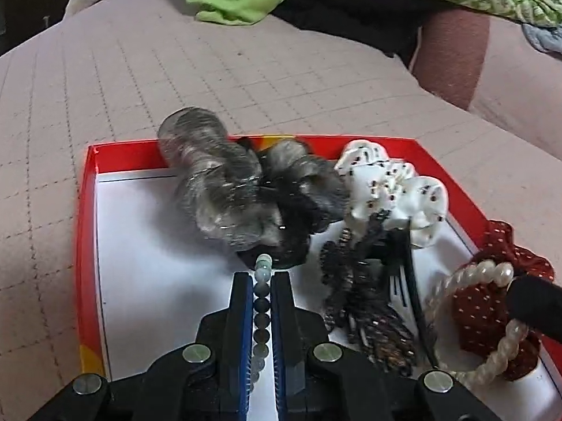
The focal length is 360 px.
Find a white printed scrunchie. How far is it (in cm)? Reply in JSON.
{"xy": [392, 187], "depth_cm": 21.8}
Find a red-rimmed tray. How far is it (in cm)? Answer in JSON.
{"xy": [85, 267], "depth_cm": 14.6}
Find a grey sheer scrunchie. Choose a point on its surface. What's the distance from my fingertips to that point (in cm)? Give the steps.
Where the fingertips would meet: at (261, 284), depth ≈ 13.1 cm
Grey sheer scrunchie: at (213, 181), depth ≈ 15.7 cm
Ahead = object depth − fingertip depth = 15.7 − 13.1 = 2.6 cm
Right of the fingertips ≈ -2.1 cm
Down from the fingertips ≈ -4.0 cm
Distance = √(ahead² + right² + down²) = √(2.6² + (-2.1)² + (-4.0)²) = 5.2 cm
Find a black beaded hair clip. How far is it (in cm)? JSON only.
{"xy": [358, 296], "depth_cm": 15.6}
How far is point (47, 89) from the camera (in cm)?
28.4
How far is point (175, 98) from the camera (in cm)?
31.2
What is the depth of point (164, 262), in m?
0.179
